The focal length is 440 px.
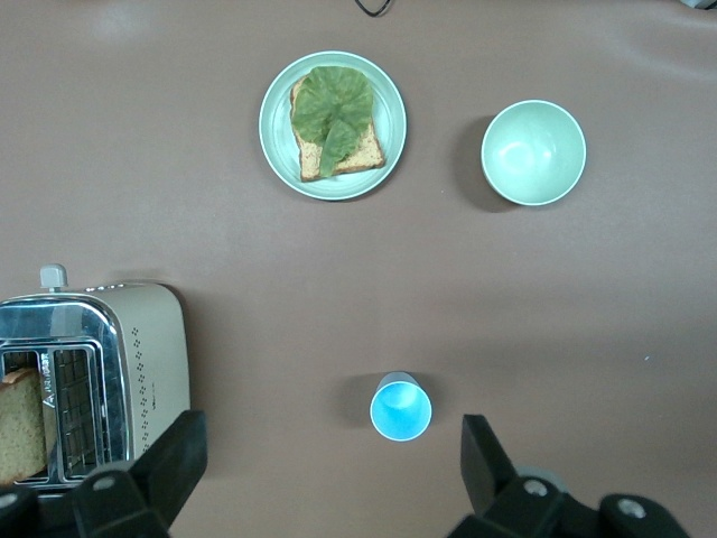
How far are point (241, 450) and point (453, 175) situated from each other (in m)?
0.503

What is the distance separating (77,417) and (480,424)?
0.498 metres

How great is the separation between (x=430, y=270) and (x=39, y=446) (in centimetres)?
50.7

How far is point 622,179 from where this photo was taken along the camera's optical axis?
614mm

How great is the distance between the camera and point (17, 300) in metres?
0.456

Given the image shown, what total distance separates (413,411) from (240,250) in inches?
13.02

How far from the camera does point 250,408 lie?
0.632 m

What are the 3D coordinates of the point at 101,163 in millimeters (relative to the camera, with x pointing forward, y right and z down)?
(614, -372, -158)

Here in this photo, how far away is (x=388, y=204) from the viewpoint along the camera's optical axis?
2.023 ft

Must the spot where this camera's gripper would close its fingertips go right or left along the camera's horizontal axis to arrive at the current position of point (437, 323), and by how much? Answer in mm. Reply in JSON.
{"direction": "right", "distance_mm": 119}

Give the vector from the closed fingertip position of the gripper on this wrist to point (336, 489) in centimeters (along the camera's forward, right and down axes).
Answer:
(47.3, -2.7, 25.5)

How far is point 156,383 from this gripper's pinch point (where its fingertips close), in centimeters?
42.9

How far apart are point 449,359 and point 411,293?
0.111 metres

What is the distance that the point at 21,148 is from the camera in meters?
0.613

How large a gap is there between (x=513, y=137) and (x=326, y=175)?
262mm

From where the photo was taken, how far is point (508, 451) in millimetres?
633

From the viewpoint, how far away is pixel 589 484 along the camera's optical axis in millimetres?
635

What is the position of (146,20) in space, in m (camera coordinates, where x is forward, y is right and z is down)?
(0.604, -0.303, -0.355)

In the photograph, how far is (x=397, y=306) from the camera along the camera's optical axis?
0.624 m

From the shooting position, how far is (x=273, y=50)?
60.6 cm

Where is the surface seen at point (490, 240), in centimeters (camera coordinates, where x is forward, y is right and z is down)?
(61.9, 18.3, -4.8)

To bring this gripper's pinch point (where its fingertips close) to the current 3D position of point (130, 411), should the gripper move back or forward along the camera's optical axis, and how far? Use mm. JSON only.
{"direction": "forward", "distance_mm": 295}
